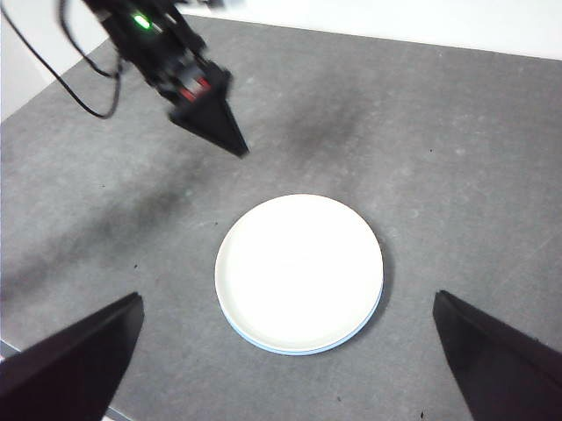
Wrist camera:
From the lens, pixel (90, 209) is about 612 mm away.
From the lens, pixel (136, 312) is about 119 mm away.
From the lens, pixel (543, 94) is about 655 mm away.
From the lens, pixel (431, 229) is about 523 mm away.
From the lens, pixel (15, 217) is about 620 mm away.
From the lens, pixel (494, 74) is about 701 mm away.
